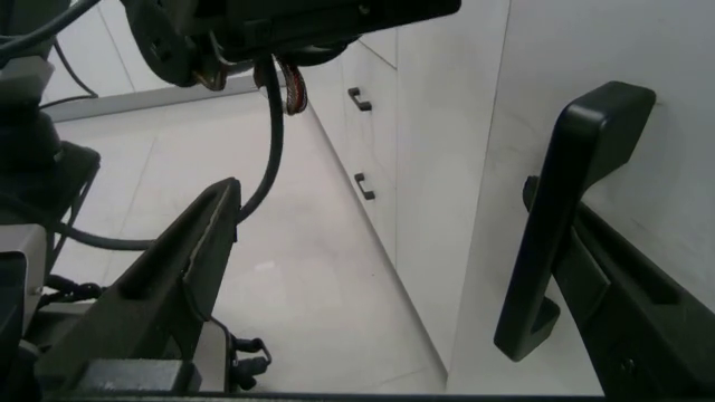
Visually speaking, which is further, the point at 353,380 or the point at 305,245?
the point at 305,245

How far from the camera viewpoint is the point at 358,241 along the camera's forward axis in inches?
39.91

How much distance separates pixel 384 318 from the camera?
0.817 m

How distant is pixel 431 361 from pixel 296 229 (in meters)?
0.530

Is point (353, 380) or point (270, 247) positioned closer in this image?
point (353, 380)

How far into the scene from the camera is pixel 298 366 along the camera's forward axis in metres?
0.741

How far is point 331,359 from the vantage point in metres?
0.750

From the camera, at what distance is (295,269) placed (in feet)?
3.117

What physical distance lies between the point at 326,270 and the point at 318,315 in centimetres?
13.2

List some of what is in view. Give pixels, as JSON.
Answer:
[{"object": "black door handle", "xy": [570, 223]}]

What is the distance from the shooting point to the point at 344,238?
1.029 meters

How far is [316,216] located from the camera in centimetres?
111.3

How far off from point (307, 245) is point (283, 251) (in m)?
0.070

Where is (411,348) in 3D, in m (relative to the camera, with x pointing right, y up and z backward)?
(0.114, -0.308, -0.756)

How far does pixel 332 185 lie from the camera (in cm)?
122.4

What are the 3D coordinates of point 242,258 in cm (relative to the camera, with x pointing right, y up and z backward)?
(-31.3, -15.8, -100.1)

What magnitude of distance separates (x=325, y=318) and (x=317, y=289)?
87 millimetres
